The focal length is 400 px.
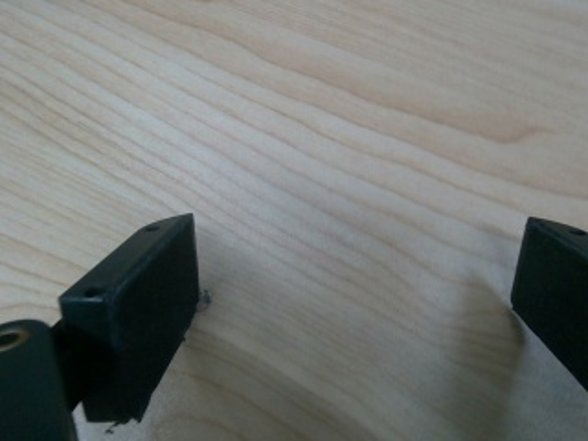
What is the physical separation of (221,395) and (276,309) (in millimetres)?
24

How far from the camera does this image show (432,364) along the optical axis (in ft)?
0.315

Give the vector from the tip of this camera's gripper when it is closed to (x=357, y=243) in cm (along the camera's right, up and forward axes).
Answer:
(0.3, 0.0, -0.1)

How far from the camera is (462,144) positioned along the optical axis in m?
0.126

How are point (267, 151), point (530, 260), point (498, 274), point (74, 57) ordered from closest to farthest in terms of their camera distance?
1. point (530, 260)
2. point (498, 274)
3. point (267, 151)
4. point (74, 57)

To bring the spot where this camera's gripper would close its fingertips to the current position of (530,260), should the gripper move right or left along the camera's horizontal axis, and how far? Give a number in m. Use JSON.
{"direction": "right", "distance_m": 0.036}

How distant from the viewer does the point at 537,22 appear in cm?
15.4

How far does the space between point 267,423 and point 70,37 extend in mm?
151

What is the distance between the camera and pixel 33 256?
11.2cm

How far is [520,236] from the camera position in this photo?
111mm

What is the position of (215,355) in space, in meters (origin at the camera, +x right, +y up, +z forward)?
(-0.019, -0.033, 0.099)

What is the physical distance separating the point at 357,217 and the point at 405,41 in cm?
8.0

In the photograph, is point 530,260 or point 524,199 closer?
point 530,260

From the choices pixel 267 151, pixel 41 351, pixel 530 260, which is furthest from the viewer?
pixel 267 151

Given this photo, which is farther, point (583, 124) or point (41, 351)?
point (583, 124)

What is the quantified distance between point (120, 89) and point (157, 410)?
0.104 metres

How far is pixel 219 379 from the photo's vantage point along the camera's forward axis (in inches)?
3.80

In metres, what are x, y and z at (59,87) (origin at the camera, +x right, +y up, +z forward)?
(-0.080, 0.046, 0.140)

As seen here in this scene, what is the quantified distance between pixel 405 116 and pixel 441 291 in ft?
0.198

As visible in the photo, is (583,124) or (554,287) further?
(583,124)

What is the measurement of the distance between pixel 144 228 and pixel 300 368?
1.92 inches

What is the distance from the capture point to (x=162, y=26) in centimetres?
15.5

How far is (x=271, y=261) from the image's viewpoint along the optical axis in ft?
0.359

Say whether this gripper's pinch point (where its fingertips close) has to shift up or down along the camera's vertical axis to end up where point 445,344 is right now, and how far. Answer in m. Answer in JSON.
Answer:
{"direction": "down", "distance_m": 0.025}

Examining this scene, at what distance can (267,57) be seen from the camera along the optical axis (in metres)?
0.146

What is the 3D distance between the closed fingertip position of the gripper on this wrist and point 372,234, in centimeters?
0.8

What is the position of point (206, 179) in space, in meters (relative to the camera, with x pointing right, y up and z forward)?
(-0.026, 0.012, 0.122)
